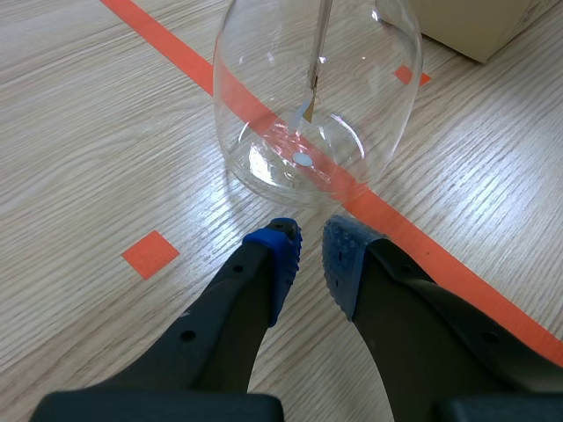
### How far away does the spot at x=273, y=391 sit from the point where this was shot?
Close to 139 mm.

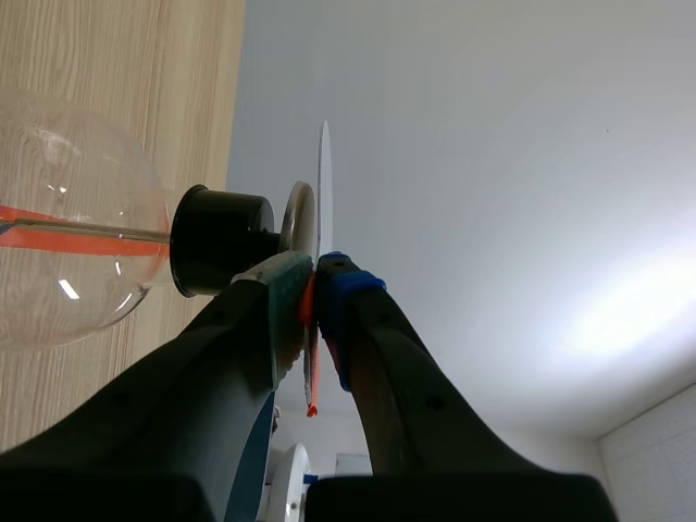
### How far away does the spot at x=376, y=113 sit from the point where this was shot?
Close to 977 mm.

